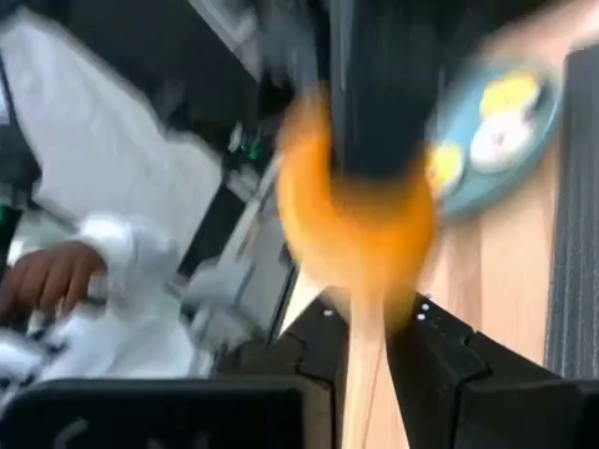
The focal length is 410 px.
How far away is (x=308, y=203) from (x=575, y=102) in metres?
0.296

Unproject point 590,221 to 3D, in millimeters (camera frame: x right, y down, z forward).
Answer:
(167, -2, 220)

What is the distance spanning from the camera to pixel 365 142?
0.080 meters

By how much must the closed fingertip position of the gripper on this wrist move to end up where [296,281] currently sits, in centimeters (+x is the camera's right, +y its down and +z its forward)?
(-2.0, 3.5, 27.6)

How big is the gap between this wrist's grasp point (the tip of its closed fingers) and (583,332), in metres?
0.150

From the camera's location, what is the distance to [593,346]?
0.182 m

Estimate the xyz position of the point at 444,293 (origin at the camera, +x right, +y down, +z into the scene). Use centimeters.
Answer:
(9.6, 4.6, 26.0)

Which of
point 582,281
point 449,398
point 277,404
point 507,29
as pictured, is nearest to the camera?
point 277,404

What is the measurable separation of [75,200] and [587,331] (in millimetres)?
2155

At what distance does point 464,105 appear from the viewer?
360 millimetres

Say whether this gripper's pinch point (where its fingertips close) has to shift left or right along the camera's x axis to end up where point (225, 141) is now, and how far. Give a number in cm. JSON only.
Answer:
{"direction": "left", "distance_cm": 14.1}

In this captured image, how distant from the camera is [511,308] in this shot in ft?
0.730

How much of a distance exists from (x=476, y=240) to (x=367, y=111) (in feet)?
0.719

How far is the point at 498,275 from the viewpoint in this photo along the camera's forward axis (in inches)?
9.49

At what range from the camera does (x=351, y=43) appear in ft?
0.259

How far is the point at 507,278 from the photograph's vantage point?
235 millimetres

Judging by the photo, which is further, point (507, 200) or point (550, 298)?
point (507, 200)

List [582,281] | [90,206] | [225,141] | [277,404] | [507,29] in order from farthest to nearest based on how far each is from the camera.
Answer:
[90,206] → [225,141] → [507,29] → [582,281] → [277,404]

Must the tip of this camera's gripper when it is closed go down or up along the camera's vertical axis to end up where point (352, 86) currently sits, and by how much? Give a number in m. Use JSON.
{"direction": "up", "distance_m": 0.047}

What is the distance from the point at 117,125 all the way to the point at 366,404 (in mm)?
2202

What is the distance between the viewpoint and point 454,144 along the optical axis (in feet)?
1.082

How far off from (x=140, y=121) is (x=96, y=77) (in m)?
0.282

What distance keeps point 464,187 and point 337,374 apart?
0.264 metres

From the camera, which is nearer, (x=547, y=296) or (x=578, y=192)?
(x=547, y=296)

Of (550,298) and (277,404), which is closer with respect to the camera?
(277,404)

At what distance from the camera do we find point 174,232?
7.322 ft

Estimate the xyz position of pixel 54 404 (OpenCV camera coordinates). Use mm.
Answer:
(-21, 16, 37)
